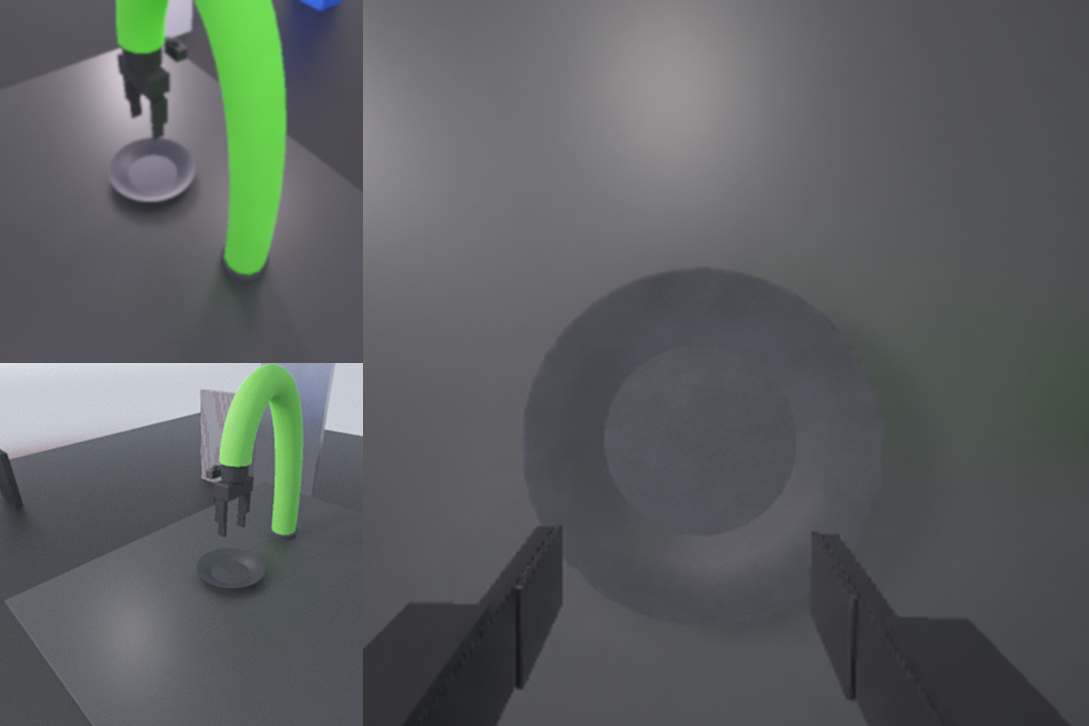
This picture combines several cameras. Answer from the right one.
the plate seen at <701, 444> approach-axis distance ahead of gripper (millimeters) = 138
